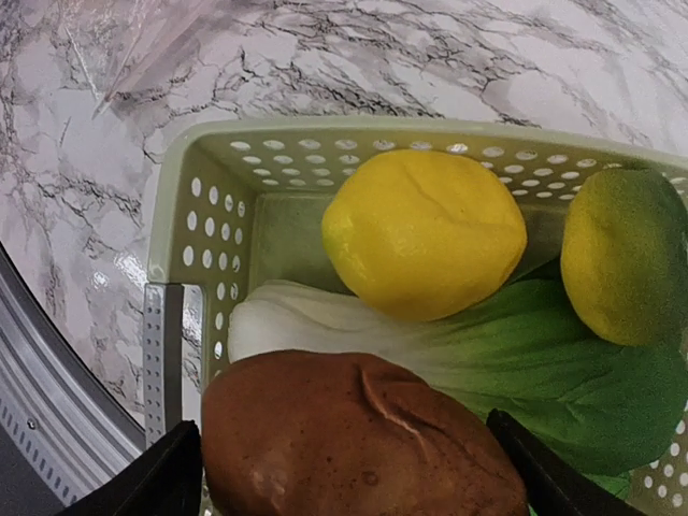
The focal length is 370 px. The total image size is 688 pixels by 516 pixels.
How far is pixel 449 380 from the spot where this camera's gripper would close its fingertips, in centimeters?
9.0

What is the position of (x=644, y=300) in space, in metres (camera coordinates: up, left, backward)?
(-0.017, -0.113, -0.102)

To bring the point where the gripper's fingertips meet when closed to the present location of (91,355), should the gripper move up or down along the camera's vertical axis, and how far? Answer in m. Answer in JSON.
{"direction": "down", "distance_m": 0.020}

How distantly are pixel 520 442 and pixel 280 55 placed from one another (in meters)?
0.251

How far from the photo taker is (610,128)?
7.77 inches

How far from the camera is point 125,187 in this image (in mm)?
229

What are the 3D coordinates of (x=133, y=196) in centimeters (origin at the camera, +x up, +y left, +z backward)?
(4.0, 13.9, -22.8)

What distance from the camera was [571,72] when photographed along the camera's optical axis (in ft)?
0.668

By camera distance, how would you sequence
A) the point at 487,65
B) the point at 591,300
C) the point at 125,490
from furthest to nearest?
the point at 487,65
the point at 591,300
the point at 125,490

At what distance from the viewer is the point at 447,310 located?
139 mm

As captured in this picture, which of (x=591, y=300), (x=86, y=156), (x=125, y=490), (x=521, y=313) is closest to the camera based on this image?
(x=125, y=490)

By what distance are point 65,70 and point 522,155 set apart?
375 mm

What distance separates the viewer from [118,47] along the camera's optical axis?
0.246 meters

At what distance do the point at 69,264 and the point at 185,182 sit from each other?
6.70 inches

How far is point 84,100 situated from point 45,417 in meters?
0.268

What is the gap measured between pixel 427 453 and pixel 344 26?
0.254 m

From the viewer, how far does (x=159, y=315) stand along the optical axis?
0.429ft

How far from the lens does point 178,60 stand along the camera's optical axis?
236mm

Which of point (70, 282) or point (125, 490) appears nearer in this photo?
point (125, 490)

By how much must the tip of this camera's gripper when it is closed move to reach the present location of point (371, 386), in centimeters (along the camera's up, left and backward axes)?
(2.3, -0.7, 1.7)

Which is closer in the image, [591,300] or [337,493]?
[337,493]

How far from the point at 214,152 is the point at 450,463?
0.144m

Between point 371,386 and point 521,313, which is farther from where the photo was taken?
point 521,313

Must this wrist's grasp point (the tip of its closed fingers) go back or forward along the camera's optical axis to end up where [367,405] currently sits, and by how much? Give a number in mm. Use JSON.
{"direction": "back", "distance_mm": 20}

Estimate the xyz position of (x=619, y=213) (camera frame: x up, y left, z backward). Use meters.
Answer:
(0.015, -0.106, -0.109)

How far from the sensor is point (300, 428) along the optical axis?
69 millimetres

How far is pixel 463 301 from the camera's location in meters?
0.137
